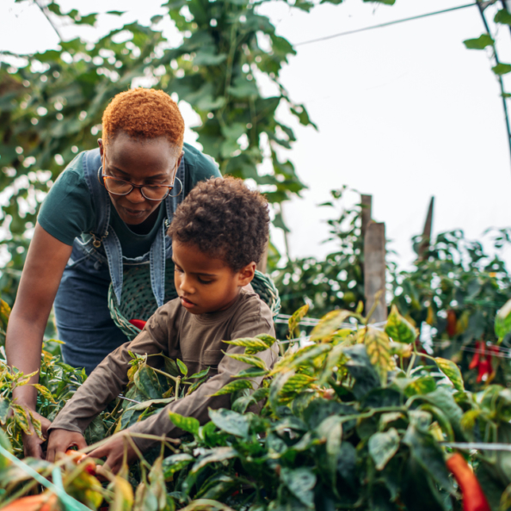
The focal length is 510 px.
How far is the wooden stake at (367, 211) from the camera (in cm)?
198.7
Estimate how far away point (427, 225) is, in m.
2.182
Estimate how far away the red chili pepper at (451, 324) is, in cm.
183.4
